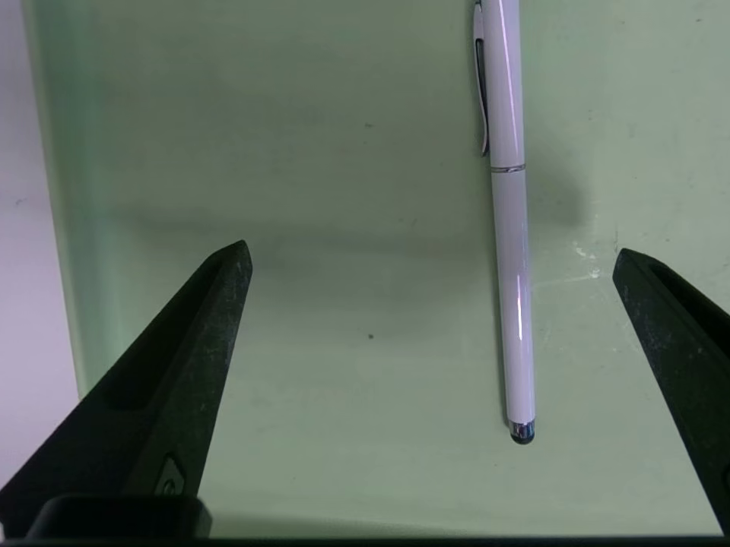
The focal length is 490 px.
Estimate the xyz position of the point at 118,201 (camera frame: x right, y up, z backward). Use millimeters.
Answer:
(-72, 21, -147)

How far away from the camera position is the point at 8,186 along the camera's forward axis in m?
0.149

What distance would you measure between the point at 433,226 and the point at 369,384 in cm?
5.7

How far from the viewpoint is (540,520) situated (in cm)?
17.8

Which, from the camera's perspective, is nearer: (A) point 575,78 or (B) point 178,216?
(A) point 575,78

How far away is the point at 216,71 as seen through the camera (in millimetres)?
133

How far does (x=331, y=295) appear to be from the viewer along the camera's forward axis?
15.2cm

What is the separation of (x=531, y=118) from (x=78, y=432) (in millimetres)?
123

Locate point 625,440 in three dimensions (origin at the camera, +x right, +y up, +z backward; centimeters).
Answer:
(9.1, -5.8, -16.4)

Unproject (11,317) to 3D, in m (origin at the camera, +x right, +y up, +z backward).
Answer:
(-0.114, -0.014, -0.164)

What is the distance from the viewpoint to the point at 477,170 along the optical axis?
0.448 feet

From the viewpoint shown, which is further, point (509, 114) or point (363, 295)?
point (363, 295)

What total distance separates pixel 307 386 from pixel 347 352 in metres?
0.019

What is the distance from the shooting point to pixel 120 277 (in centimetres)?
15.5

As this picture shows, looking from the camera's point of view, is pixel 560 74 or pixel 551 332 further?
pixel 551 332

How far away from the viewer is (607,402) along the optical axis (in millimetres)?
159

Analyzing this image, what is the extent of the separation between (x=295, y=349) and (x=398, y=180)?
6.3 centimetres

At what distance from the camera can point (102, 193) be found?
146 millimetres

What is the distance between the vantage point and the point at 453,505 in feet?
0.584

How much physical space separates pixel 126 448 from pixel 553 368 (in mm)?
129

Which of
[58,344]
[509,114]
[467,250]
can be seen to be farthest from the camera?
[58,344]

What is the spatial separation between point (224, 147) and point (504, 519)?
16.1 centimetres

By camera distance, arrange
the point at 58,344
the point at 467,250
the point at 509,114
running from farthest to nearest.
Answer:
the point at 58,344 → the point at 467,250 → the point at 509,114
